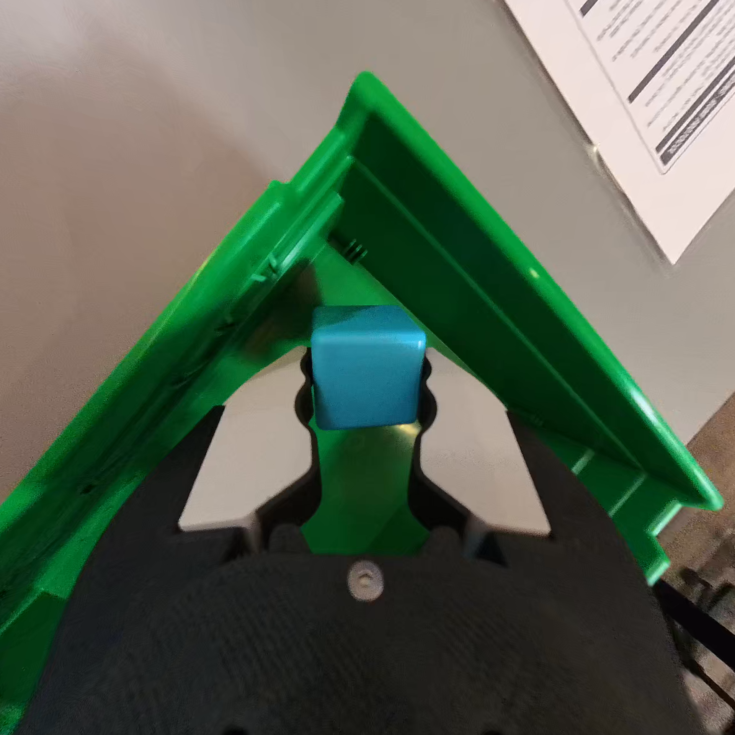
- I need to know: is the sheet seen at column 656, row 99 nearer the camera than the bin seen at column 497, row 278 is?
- no
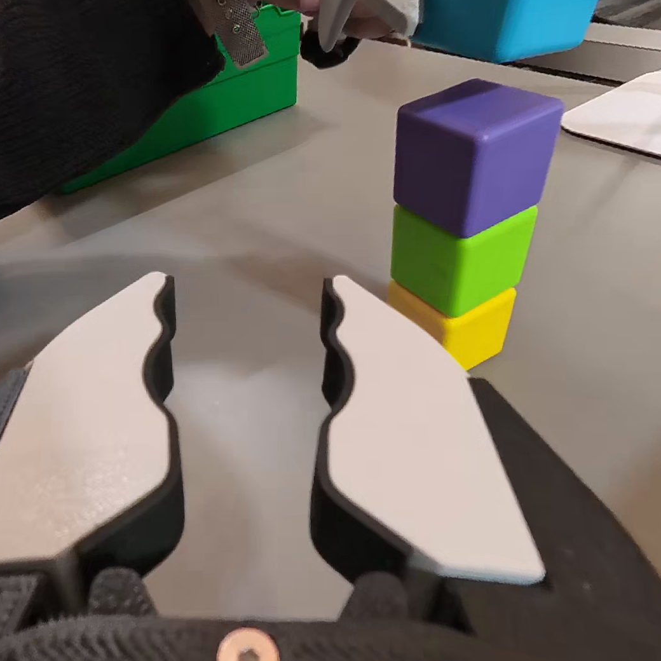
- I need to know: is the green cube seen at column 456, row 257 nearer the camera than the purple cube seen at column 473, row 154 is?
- no
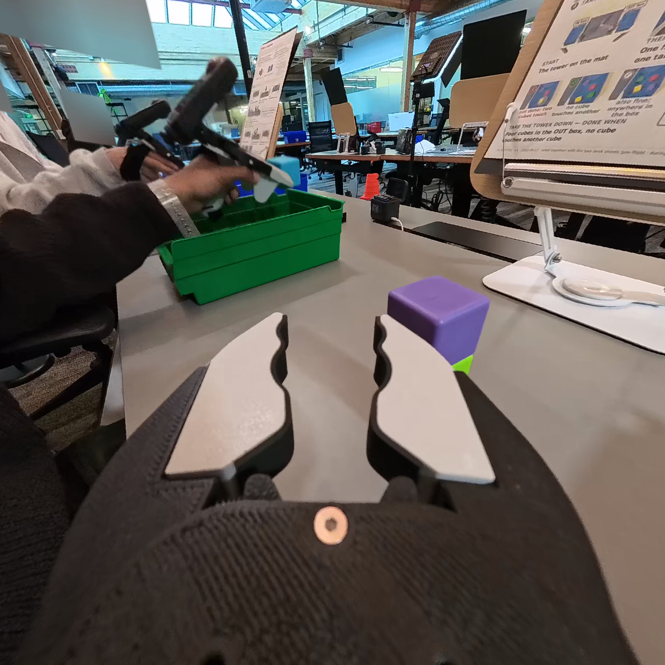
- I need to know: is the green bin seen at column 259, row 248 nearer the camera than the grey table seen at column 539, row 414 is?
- no
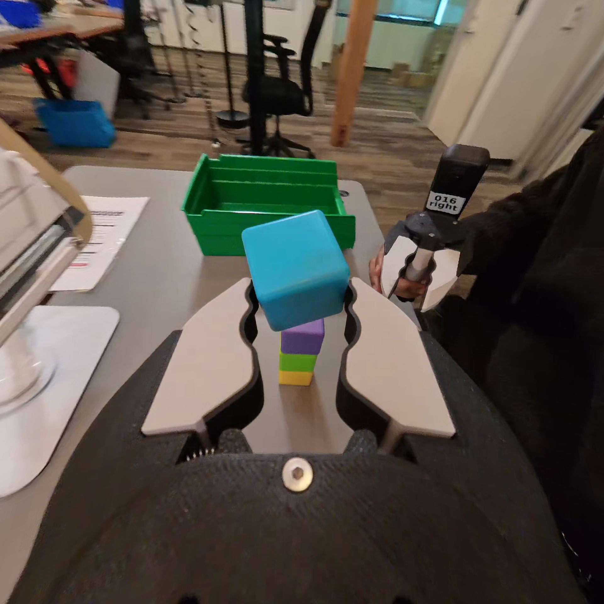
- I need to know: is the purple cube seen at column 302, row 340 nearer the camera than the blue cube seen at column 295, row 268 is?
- no
